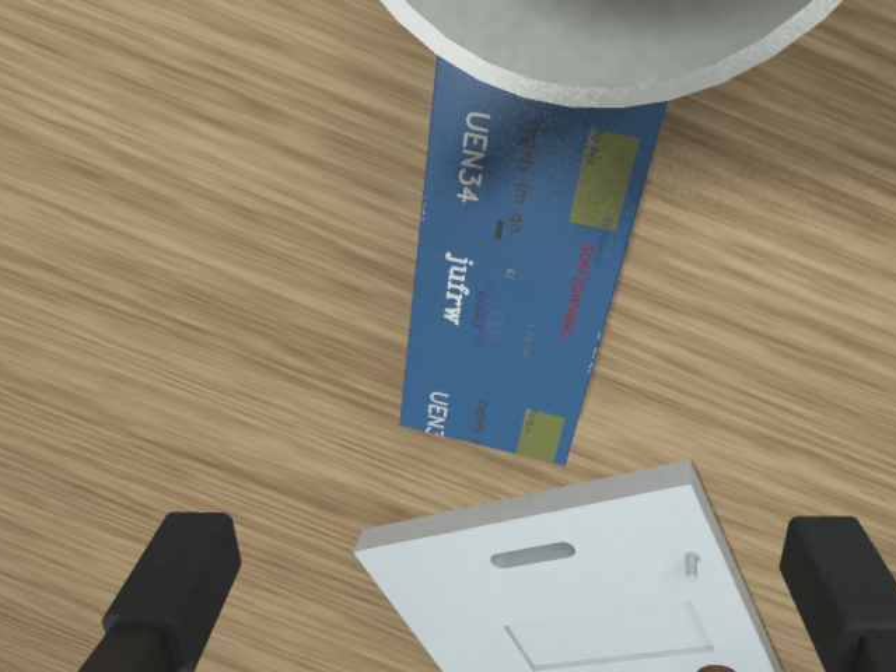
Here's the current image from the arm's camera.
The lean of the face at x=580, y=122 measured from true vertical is 90°.
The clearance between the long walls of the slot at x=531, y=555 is 0.4 in.
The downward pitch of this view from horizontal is 54°.
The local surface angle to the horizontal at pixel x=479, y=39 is 90°.
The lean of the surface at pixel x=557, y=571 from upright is 90°.
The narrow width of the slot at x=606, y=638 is 1.3 in.
